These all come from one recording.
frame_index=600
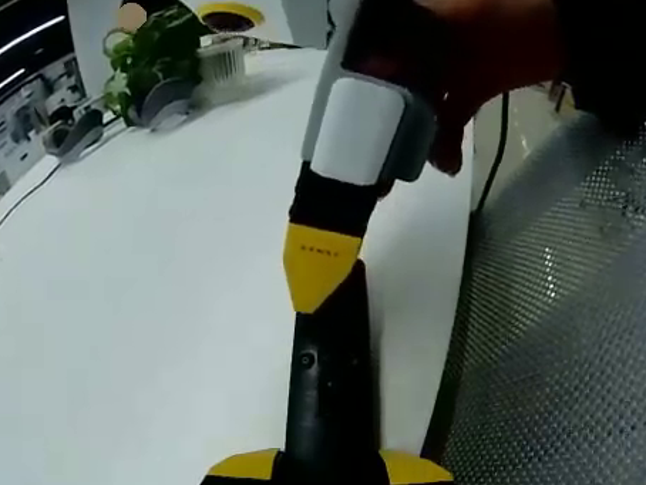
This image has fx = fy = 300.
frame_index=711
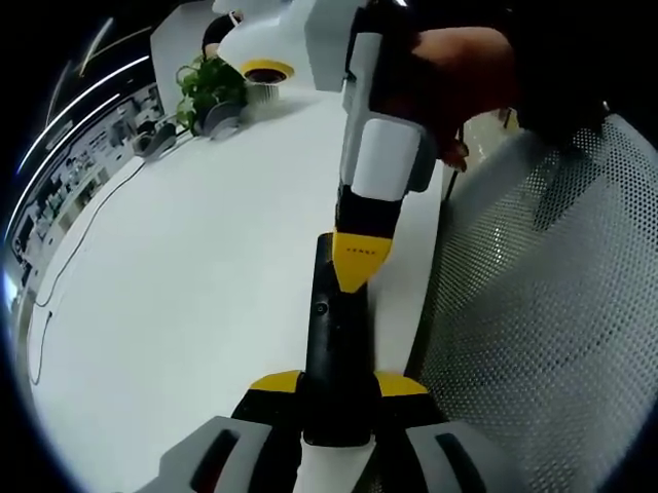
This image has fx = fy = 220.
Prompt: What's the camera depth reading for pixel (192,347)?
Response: Approx. 13.1 cm.

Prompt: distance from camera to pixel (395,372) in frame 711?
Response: Approx. 12.5 cm.

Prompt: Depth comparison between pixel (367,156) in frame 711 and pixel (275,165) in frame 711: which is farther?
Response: Pixel (275,165) in frame 711.

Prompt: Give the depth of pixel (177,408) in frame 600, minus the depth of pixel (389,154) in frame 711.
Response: 5.4 cm.

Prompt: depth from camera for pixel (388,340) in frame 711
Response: Approx. 13.8 cm.

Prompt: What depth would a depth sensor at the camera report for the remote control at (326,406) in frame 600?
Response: Approx. 10.4 cm.

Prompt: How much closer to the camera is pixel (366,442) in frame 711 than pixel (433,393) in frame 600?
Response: 4.3 cm.

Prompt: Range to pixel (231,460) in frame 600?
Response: Approx. 7.9 cm.

